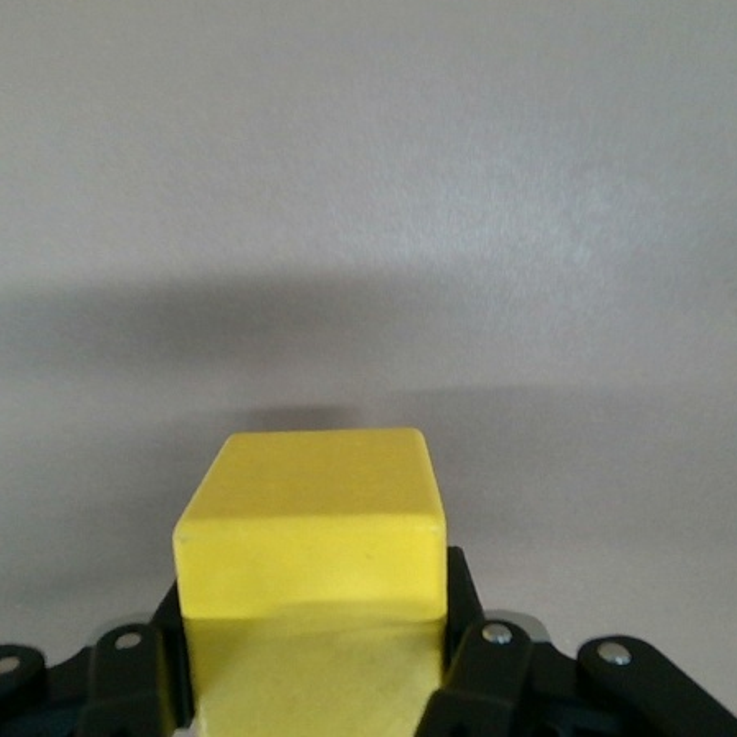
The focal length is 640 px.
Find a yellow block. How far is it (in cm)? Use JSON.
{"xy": [309, 539], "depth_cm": 11.7}
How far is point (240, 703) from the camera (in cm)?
12.2
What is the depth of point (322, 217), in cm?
20.7
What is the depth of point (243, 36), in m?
0.200
